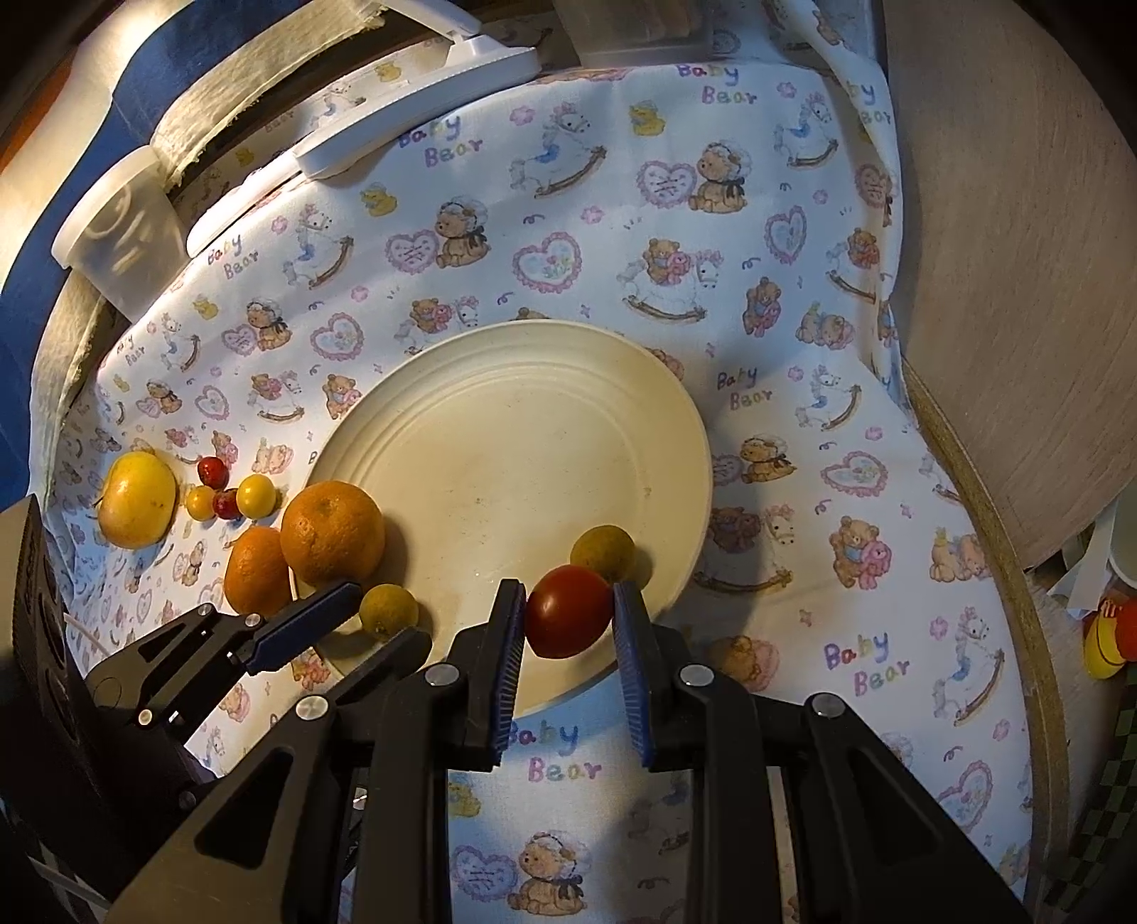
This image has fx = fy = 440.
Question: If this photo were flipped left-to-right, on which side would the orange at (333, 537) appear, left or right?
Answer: right

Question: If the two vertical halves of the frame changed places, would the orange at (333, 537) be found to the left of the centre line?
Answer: no

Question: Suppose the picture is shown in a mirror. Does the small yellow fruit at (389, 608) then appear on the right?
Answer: yes

